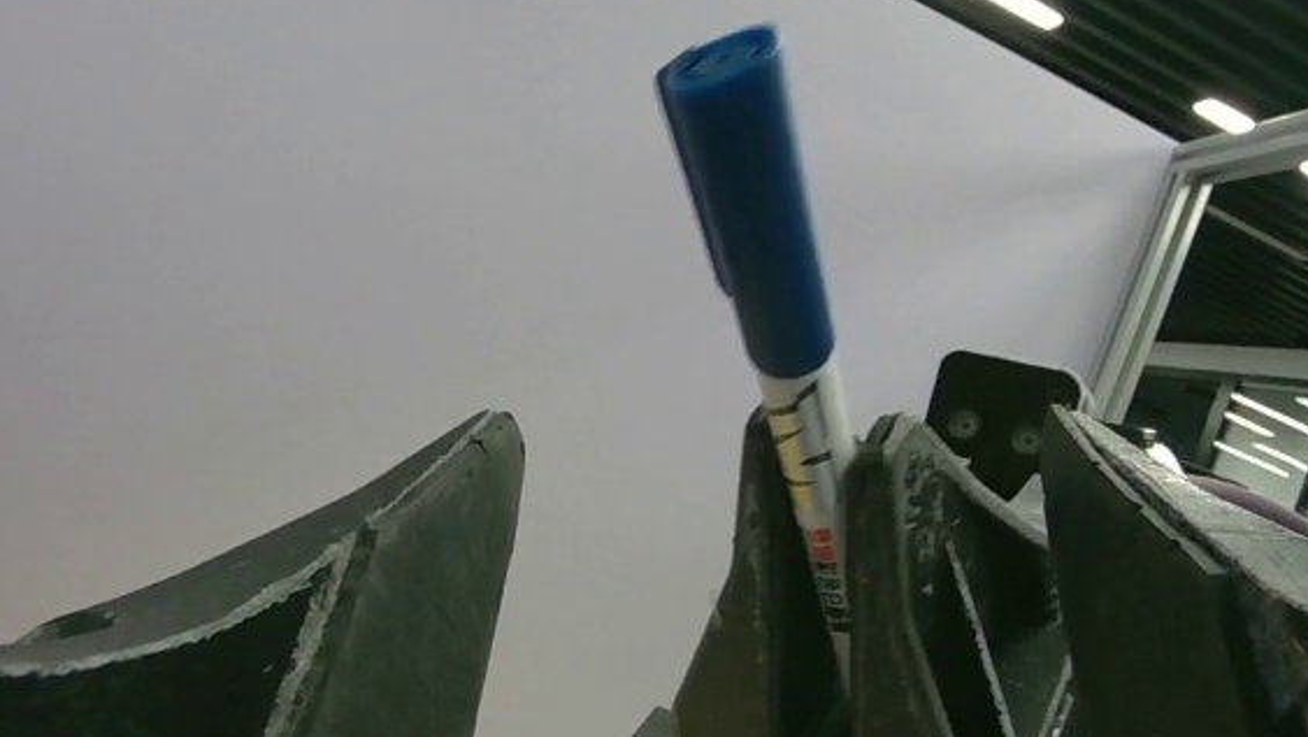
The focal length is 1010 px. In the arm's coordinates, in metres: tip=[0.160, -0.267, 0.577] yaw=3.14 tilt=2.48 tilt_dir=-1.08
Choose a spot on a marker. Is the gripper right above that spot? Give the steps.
Marker: at (723, 98)
Where the gripper would land: (742, 530)
Offset right in the image ≈ -0.016 m
Offset up in the image ≈ -0.058 m, after correcting for the viewing angle (in raw pixels, the point is above the landing spot)
Image right, in the arm's axes = (cos(yaw), sin(yaw)) = (cos(3.14), sin(3.14)) = (-1.000, 0.002)
Image up, in the arm's axes = (-sin(yaw), cos(yaw)) = (-0.002, -1.000)
Move = offset right · image right + offset up · image up = -0.016 · (-1.000, 0.002) + (-0.058) · (-0.002, -1.000) = (0.016, 0.058) m
Target = tip + move = (0.160, -0.267) + (0.016, 0.058) = (0.176, -0.209) m
Distance to move = √(0.016² + 0.058²) = 0.060 m
Lined up (within 0.02 m)? 0.060 ≥ 0.02, so no
